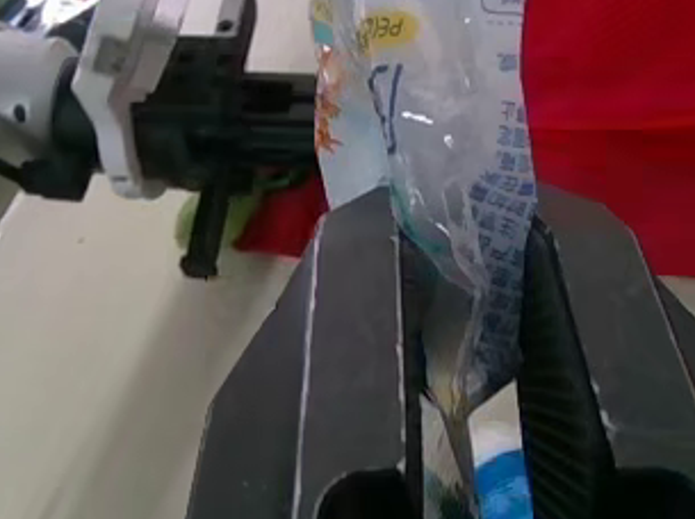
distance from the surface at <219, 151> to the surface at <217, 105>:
0.8 inches.
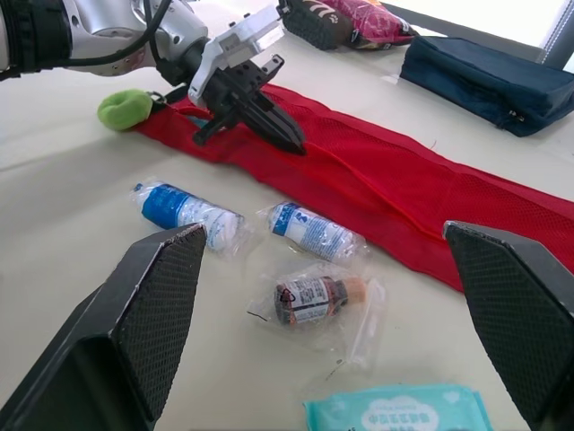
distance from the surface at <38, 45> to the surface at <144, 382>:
12.6 inches.
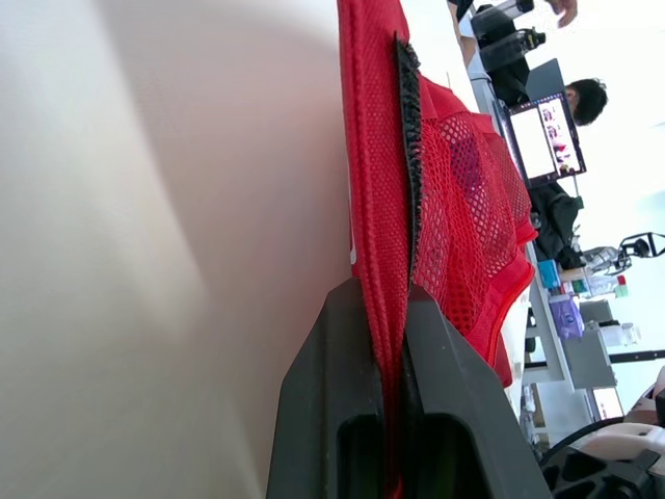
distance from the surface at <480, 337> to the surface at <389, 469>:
3.2 inches.
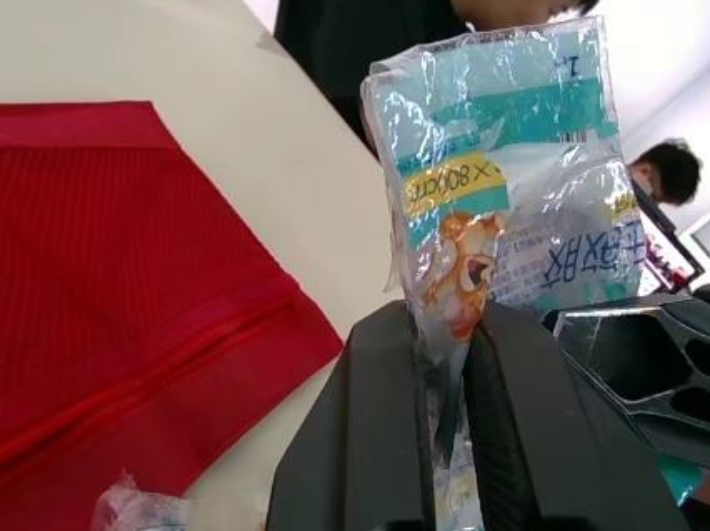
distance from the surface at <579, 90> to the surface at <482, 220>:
1.3 inches.
